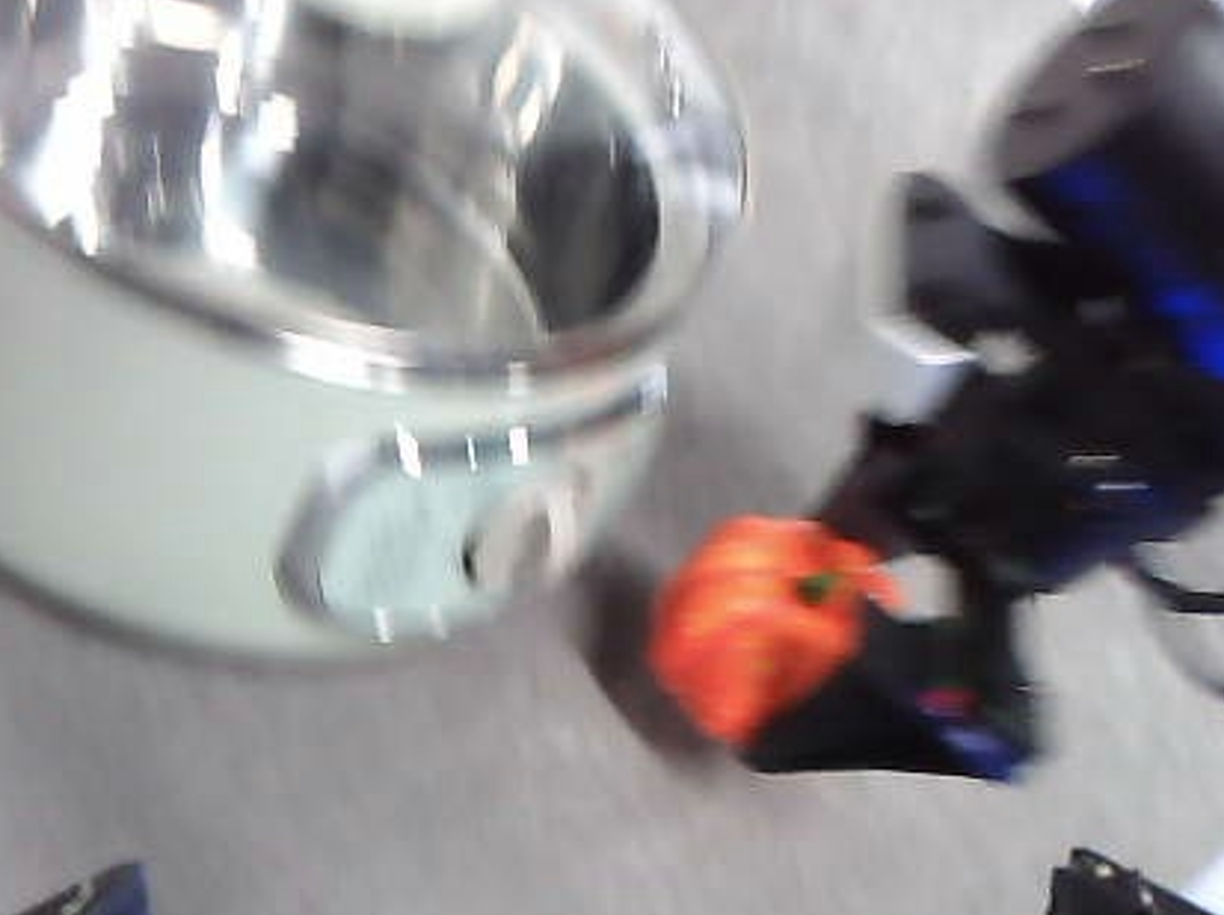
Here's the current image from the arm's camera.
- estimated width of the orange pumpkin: 7 cm
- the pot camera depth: 49 cm
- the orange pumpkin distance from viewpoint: 39 cm
